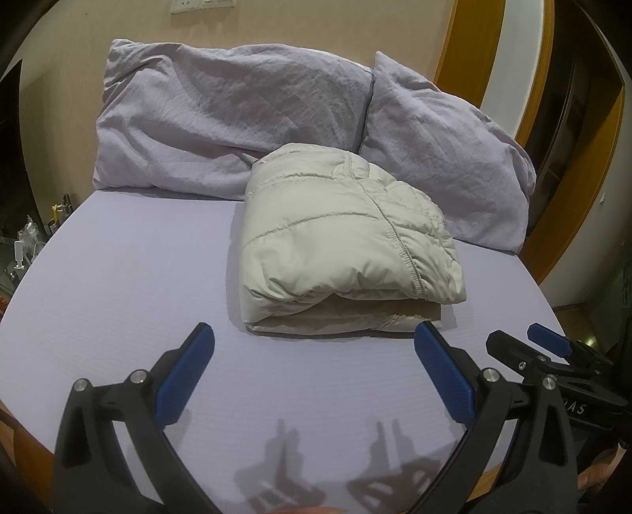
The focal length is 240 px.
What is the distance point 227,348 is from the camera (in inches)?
9.13

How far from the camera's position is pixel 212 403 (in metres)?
0.183

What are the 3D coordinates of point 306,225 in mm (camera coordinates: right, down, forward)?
(-9, -34, 248)

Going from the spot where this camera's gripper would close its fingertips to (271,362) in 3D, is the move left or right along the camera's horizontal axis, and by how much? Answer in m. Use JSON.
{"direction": "left", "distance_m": 0.045}

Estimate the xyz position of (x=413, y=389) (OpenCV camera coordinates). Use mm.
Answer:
(113, 149, 231)

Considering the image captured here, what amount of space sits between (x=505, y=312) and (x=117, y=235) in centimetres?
72.3

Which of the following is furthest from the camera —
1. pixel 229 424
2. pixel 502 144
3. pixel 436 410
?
pixel 502 144

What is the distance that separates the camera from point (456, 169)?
1.383 feet

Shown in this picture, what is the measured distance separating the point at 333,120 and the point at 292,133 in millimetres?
86

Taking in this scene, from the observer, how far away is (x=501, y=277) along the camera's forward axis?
17.44 inches

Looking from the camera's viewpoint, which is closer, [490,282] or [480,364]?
[480,364]

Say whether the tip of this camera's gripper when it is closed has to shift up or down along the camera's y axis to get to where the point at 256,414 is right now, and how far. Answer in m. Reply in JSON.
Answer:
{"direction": "down", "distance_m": 0.110}

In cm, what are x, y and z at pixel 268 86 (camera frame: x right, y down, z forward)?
(-8.3, -30.6, 34.7)

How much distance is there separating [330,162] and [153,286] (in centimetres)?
30.3

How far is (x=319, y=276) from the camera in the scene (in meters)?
0.215

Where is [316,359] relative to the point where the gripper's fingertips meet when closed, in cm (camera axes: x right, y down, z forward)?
(0.2, 7.4, 11.4)

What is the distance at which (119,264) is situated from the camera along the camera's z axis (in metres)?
0.270

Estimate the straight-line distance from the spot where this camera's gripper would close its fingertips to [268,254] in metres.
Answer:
0.124

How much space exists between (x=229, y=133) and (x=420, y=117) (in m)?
0.375

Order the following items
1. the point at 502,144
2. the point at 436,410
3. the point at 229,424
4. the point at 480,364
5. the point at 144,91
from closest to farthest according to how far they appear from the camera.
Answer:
the point at 229,424
the point at 436,410
the point at 480,364
the point at 144,91
the point at 502,144

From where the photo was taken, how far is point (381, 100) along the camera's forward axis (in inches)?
15.84

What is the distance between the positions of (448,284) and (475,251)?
0.331 m

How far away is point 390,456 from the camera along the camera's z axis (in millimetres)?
168

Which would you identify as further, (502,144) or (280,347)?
(502,144)

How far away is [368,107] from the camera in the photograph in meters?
0.439

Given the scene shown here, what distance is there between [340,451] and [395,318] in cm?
16.1
